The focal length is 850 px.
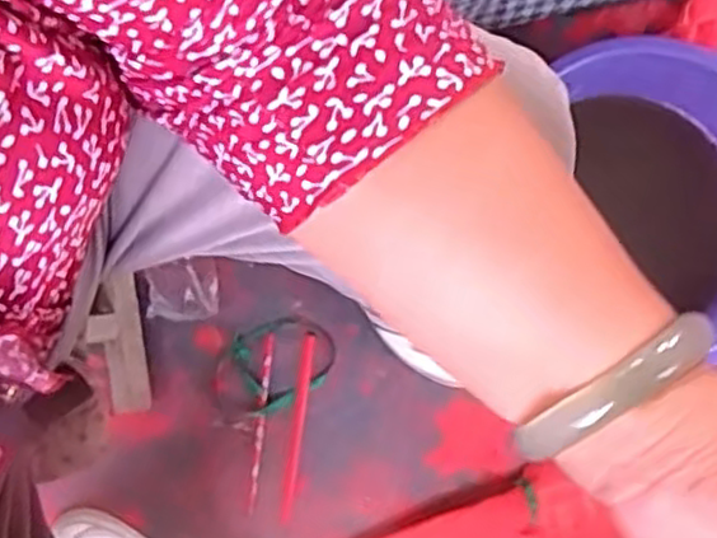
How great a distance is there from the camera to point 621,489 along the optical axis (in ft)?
0.908

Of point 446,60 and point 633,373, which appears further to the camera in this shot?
point 446,60

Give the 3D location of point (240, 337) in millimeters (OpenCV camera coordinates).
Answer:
(-115, 67, 831)

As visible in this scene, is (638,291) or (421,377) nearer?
(638,291)

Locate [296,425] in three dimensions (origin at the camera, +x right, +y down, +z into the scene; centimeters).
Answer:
(-6.0, 15.0, 81.9)

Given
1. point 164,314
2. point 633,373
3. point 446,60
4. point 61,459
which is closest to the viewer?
point 633,373

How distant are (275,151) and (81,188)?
0.233 feet

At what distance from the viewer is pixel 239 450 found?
2.670 ft

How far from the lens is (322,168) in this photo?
28.5cm

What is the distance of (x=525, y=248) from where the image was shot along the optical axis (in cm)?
27.0

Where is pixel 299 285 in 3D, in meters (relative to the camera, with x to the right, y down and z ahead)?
(-0.058, 0.016, 0.831)

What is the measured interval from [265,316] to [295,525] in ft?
0.660

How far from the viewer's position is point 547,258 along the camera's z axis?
0.269 m

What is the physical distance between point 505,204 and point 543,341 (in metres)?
0.044

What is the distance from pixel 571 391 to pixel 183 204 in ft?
0.737

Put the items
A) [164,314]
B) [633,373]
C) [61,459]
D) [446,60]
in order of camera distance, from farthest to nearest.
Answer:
[164,314] > [61,459] > [446,60] > [633,373]

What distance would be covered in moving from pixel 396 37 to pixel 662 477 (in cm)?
16.3

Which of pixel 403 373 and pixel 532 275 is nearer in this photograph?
pixel 532 275

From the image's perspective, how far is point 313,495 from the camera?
81.2cm

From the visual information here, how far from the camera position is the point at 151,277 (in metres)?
0.804

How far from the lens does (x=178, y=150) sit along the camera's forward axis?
1.331 feet

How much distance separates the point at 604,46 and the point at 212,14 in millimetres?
574

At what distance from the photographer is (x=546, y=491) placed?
832 millimetres
